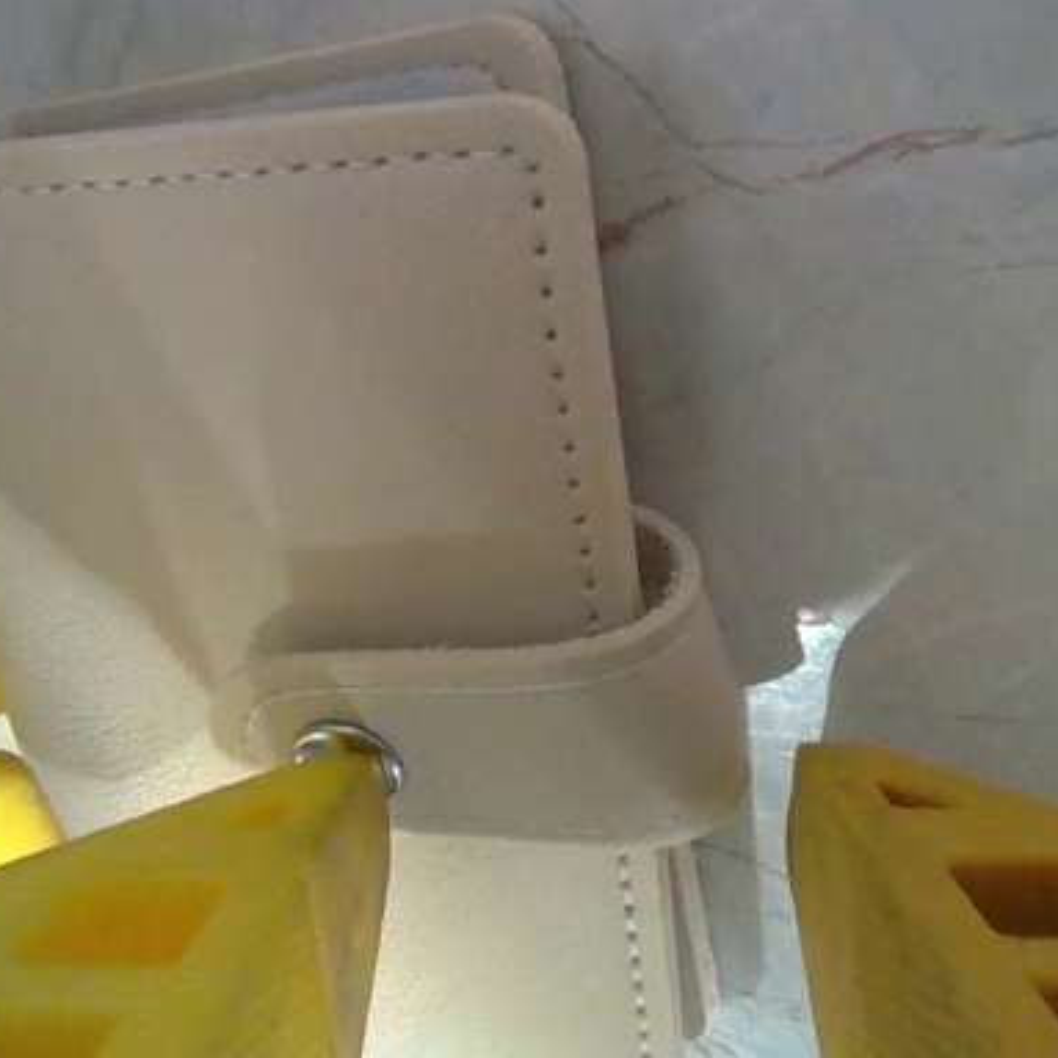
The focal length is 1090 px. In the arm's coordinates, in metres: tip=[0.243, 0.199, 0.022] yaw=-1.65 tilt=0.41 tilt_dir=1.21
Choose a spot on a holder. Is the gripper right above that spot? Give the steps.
Holder: at (247, 396)
Spot straight below the gripper: (584, 808)
Gap right in the picture ≈ -0.025 m
Gap up in the picture ≈ 0.036 m
Picture right, in the arm's axes = (cos(yaw), sin(yaw)) = (cos(-1.65), sin(-1.65)) = (-0.079, -0.997)
Picture up, in the arm's axes = (-sin(yaw), cos(yaw)) = (0.997, -0.079)
Move = gap right × picture right + gap up × picture up = -0.025 × (-0.079, -0.997) + 0.036 × (0.997, -0.079) = (0.038, 0.022) m
Target = tip + move = (0.243, 0.199) + (0.038, 0.022) = (0.281, 0.221) m
Length of the move = √(0.038² + 0.022²) = 0.044 m
Lined up (within 0.02 m)? 0.044 ≥ 0.02, so no
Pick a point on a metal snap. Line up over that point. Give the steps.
Metal snap: at (388, 769)
Spot straight below the gripper: (584, 808)
Gap right in the picture ≈ -0.014 m
Gap up in the picture ≈ 0.006 m
Picture right, in the arm's axes = (cos(yaw), sin(yaw)) = (cos(-1.65), sin(-1.65)) = (-0.079, -0.997)
Picture up, in the arm's axes = (-sin(yaw), cos(yaw)) = (0.997, -0.079)
Move = gap right × picture right + gap up × picture up = -0.014 × (-0.079, -0.997) + 0.006 × (0.997, -0.079) = (0.007, 0.013) m
Target = tip + move = (0.243, 0.199) + (0.007, 0.013) = (0.250, 0.212) m
Length of the move = √(0.007² + 0.013²) = 0.015 m
Lined up before moving (within 0.02 m)? 0.015 < 0.02, so yes
